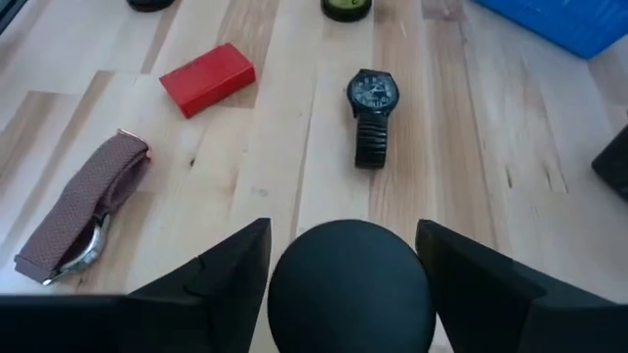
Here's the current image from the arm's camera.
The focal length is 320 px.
- With the red block at (207, 77) as the reference, is the black watch at (373, 116) to its left or right in the image?
Options: left | right
- right
- Quick check: is the brown-strapped watch at (84, 205) more than 9.3 cm away from the fingertips on the gripper, as the crow flies?
Options: Yes | No
- Yes
- For moving the brown-strapped watch at (84, 205) to the red block at (207, 77), state the direction in the image: up or down.
Options: up | down
- up
- Relative to the photo, should the brown-strapped watch at (84, 205) be pushed down or up so it arrives at the black watch at (373, 116)?
Options: down | up
- up
